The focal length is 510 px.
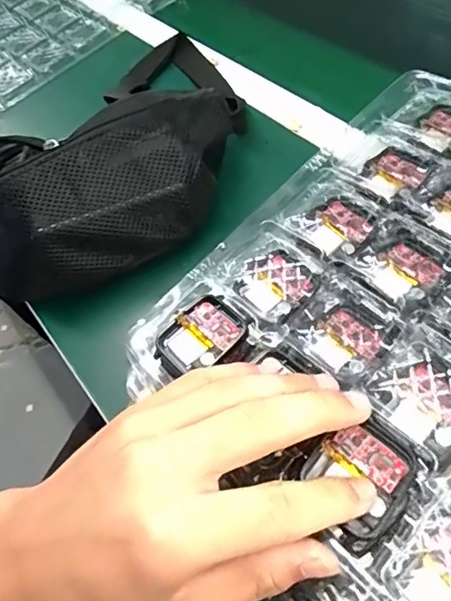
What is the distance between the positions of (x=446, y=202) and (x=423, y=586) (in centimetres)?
20.1

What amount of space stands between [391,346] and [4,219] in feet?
1.008

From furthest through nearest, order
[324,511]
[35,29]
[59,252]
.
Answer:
[35,29] > [59,252] > [324,511]

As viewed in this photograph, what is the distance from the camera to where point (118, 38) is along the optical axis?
638 mm

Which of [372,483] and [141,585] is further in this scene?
[372,483]

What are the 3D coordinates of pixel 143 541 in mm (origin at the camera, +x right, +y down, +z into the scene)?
(-28, 80, 184)

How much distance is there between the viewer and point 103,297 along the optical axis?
427mm

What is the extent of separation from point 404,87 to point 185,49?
1.058ft

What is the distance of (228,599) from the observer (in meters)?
0.209

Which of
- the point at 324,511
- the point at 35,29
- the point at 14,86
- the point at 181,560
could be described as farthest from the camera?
the point at 35,29

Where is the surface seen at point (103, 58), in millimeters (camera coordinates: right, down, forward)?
(-161, -319, 634)

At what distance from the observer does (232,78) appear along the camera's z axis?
552 mm

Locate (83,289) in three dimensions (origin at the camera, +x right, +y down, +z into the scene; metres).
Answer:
(-0.117, -0.010, 0.418)

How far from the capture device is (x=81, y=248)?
396 mm

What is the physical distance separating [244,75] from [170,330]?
0.397m

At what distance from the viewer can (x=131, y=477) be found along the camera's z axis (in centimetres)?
19.5

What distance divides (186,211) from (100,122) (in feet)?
0.329

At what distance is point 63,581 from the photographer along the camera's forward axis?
0.647ft

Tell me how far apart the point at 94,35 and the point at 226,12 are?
0.633ft

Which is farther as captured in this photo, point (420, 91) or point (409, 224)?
point (420, 91)

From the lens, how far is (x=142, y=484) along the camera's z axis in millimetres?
192

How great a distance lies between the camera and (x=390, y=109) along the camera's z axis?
1.172 feet

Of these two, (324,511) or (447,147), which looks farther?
(447,147)
